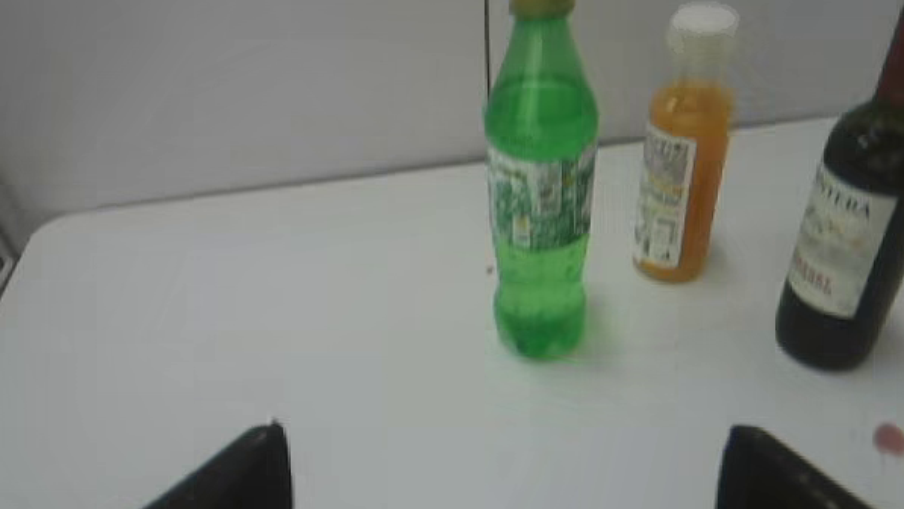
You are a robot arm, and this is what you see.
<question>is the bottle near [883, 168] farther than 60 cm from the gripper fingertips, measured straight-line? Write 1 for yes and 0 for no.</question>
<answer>0</answer>
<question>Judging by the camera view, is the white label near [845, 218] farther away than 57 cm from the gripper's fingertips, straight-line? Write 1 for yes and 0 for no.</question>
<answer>0</answer>
